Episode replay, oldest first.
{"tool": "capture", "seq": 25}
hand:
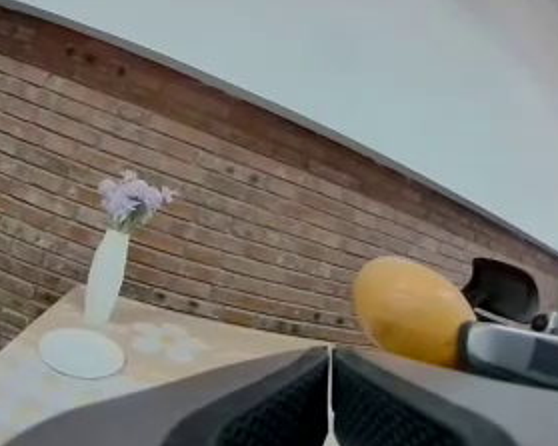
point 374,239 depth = 46.6 in
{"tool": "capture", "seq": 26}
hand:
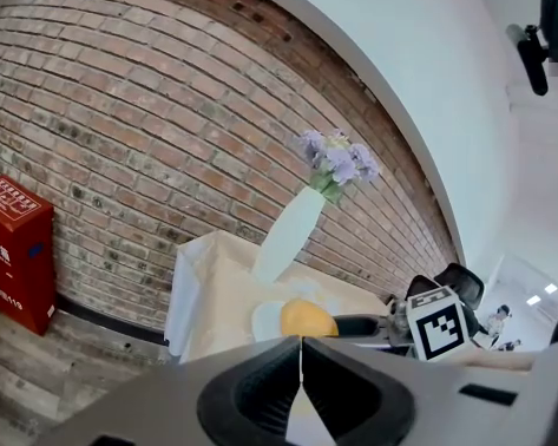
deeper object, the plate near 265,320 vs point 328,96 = point 328,96
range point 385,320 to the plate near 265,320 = 7.2 in
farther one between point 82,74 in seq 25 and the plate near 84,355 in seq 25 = point 82,74 in seq 25
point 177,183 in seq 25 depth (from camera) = 38.4 in
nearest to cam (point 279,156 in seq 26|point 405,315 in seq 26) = point 405,315 in seq 26
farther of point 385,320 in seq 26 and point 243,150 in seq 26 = point 243,150 in seq 26
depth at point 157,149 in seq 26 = 19.6 in
